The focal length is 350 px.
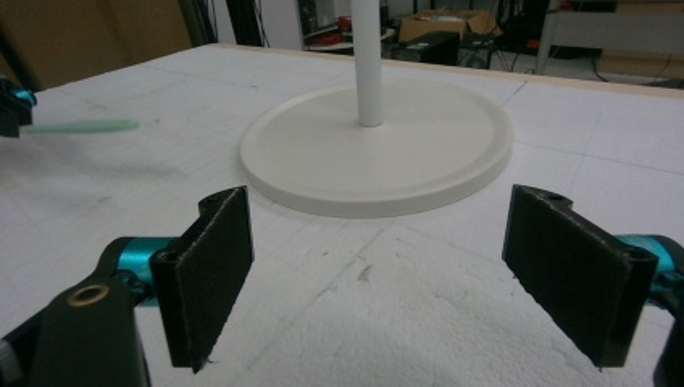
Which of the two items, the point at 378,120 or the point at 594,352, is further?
the point at 378,120

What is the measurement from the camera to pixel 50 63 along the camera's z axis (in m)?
1.318

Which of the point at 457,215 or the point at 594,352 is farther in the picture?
the point at 457,215

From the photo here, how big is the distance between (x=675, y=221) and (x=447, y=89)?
196 millimetres

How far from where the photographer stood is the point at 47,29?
4.201 ft

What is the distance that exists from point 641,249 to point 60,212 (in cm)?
30.7

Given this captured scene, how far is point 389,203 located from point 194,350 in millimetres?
143

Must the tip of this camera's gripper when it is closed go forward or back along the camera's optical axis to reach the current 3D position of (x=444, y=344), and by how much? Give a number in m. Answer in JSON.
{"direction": "forward", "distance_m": 0.023}

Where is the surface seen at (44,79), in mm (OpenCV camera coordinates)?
(-1130, -431, 1325)

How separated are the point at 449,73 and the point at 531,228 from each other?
342 millimetres

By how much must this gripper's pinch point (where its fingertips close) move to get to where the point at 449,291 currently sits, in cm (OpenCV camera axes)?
(3.9, 3.7, 4.3)

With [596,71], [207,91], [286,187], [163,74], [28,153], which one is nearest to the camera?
[286,187]

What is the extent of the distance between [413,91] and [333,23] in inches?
95.16

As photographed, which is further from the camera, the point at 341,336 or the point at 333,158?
the point at 333,158

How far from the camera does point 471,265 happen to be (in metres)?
0.165

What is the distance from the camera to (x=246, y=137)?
27.9 cm

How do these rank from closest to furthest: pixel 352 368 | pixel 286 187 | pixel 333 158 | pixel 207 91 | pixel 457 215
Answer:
pixel 352 368
pixel 457 215
pixel 286 187
pixel 333 158
pixel 207 91

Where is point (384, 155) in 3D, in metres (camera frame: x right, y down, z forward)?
(0.029, -0.025, 0.236)

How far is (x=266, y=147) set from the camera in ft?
0.861

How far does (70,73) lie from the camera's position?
4.483 feet

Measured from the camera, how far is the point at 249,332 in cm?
14.8

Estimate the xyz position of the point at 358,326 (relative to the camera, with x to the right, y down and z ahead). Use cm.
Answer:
(0.7, 5.5, 14.5)

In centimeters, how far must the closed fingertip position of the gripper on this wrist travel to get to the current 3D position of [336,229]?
8.6

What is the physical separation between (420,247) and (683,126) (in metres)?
0.228

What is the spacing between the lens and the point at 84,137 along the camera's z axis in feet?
1.148

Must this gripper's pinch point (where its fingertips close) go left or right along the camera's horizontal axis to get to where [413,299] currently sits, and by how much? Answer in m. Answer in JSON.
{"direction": "right", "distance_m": 0.023}

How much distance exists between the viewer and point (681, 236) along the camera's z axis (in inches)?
6.57
